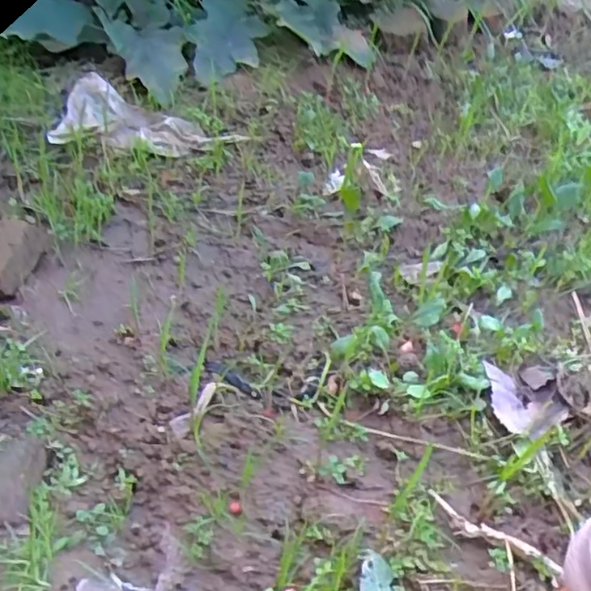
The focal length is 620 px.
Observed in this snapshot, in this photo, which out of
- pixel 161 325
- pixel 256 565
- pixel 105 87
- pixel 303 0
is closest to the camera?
pixel 256 565

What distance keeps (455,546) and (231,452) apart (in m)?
0.224

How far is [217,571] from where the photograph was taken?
533 millimetres

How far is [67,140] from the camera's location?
0.964 m

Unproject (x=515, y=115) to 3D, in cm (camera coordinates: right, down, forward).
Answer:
(39.5, -32.4, 111.9)

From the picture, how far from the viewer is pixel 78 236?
0.868m

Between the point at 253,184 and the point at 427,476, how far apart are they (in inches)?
21.03

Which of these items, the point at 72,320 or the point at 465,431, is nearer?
the point at 465,431

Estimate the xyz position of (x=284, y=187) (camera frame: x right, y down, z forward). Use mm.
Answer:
(-17, -168, 969)

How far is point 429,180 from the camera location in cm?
101.0

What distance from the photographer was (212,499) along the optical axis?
1.880 feet

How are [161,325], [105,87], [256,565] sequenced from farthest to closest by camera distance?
[105,87] > [161,325] > [256,565]

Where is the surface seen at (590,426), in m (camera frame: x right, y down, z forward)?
(0.310, 0.137, 0.654)

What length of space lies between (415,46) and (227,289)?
0.747 m

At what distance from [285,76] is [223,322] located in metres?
0.603

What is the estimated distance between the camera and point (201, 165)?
3.220 feet

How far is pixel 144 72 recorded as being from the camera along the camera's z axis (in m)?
1.052

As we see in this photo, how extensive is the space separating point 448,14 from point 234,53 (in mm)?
485

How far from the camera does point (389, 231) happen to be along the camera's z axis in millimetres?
889

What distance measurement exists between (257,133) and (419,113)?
0.351 m

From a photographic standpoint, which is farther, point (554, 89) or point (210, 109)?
point (554, 89)

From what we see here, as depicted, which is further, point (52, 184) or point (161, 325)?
point (52, 184)

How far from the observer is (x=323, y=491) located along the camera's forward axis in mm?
593
